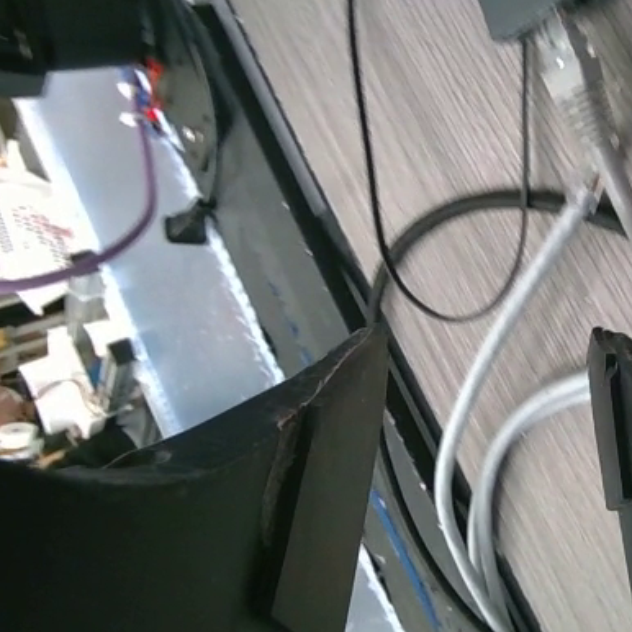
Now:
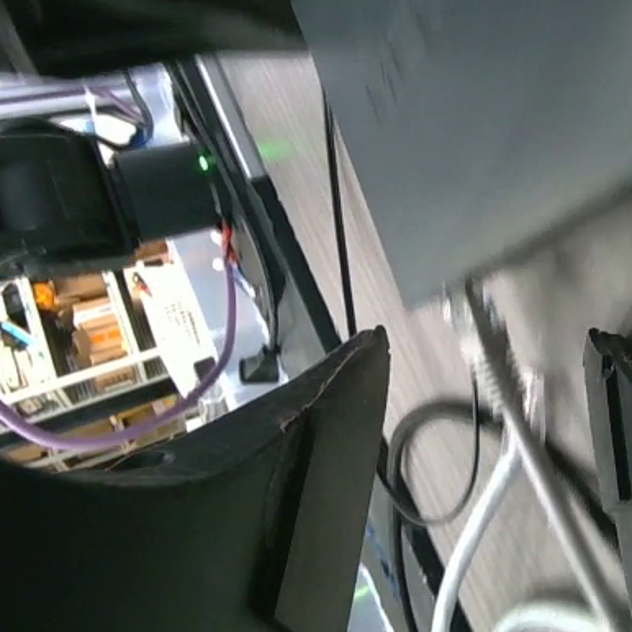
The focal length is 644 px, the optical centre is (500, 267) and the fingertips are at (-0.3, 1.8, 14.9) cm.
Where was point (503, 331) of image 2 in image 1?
[598, 64]
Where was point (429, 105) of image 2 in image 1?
out of view
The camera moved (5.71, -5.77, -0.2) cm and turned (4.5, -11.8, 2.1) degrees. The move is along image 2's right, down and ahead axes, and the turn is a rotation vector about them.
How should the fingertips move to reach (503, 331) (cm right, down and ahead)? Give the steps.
Match in image 1: (598, 64)
Lens distortion: small
Without the rotation = (598, 64) rotated by (-4.5, 11.8, -2.1) degrees = (729, 103)
Shift in y = 103 - 331 = -228 px
Pixels from centre = 103 - 267 = -164 px
Depth = (focal length * move down - pixels from centre * move ahead) / shift = (644 * (-5.77) - (-164) * (-0.2)) / (-228) = (-3715.88 - 32.8) / (-228) = -3748.68 / (-228) = 16.4 cm
Right of the camera = (x - centre x) * depth / focal length = (503 - 500) * 16.4 / 644 = 0.1 cm
Down from the camera = (y - centre y) * depth / focal length = (331 - 267) * 16.4 / 644 = 1.6 cm
Offset = (right, down, depth) - fingertips = (0.1, 1.6, 16.4) - (-0.3, 1.8, 14.9) = (0.4, -0.2, 1.5) cm
Is that point where the fingertips would close? maybe
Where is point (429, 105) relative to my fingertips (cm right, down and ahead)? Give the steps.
Match in image 1: out of view, so can't triangulate
Depth: about 13.4 cm
Right of the camera = (x - centre x) * depth / focal length = (429 - 500) * 13.4 / 644 = -1.5 cm
Down from the camera = (y - centre y) * depth / focal length = (105 - 267) * 13.4 / 644 = -3.4 cm
Offset = (right, down, depth) - fingertips = (-1.5, -3.4, 13.4) - (-0.3, 1.8, 14.9) = (-1.2, -5.2, -1.5) cm
Is that point where the fingertips would close? no
